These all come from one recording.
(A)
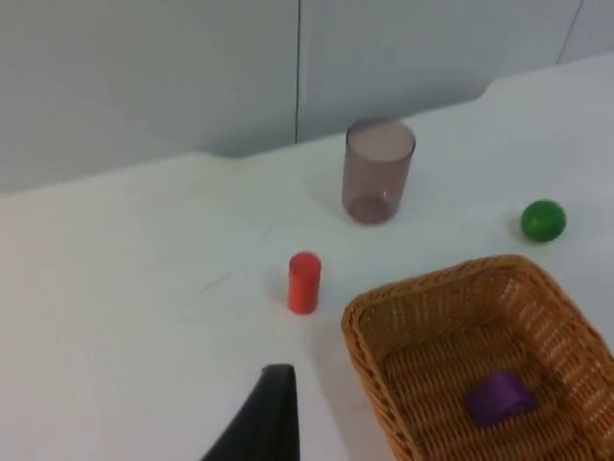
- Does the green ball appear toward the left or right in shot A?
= right
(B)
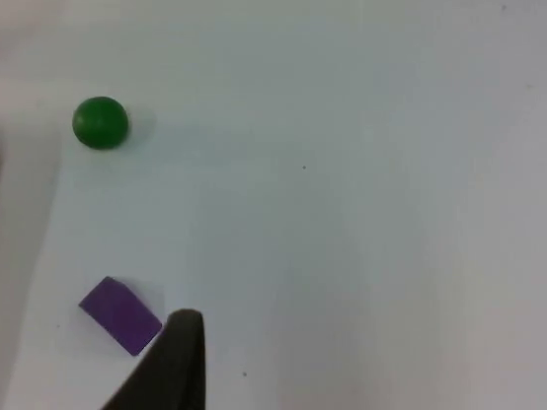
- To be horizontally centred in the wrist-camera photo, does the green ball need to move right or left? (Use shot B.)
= right
